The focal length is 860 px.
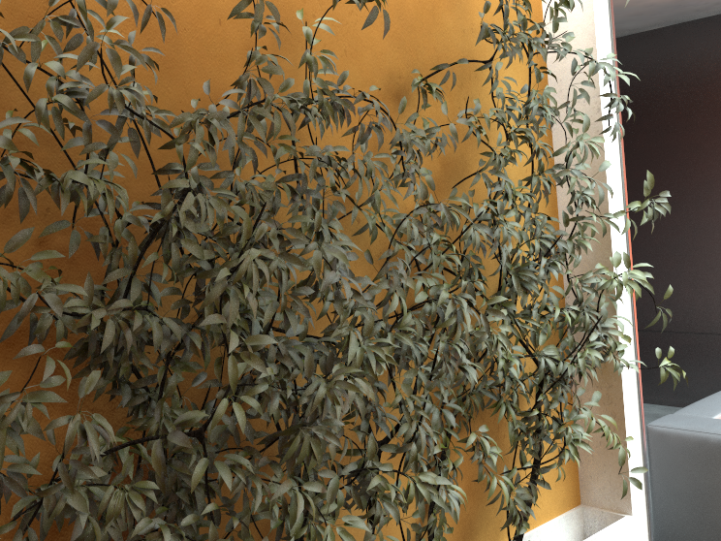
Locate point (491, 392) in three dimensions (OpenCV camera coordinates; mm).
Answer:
(495, 458, 3255)

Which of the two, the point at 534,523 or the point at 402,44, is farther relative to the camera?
the point at 534,523

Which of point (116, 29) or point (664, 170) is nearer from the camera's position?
point (116, 29)

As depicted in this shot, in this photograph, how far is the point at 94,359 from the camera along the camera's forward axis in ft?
6.90

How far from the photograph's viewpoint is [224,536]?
257 cm

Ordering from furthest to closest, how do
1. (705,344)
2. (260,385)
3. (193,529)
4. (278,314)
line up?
(705,344) > (278,314) > (193,529) > (260,385)

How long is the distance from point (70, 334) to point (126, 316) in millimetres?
335

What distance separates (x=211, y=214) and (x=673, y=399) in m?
5.68

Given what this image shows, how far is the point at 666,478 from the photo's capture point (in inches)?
157

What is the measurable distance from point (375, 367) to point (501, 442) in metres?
1.36

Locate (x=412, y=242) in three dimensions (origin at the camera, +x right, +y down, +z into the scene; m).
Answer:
(0.17, -0.09, 2.85)

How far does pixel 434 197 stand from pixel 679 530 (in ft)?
6.67

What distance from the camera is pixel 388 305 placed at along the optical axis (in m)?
2.50

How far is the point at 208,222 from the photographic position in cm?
232

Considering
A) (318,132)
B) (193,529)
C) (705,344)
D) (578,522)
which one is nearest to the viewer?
(193,529)

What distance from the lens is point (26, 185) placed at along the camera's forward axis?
6.10ft

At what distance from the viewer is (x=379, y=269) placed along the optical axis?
9.83 ft

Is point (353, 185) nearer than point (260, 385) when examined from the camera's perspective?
No

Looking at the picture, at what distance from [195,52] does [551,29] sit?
178 centimetres

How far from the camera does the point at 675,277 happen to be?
6.75 metres

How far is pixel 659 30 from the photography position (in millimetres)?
6612

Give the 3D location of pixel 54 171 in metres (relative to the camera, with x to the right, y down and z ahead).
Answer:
(-0.79, -0.26, 2.22)

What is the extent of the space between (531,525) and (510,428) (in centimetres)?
64
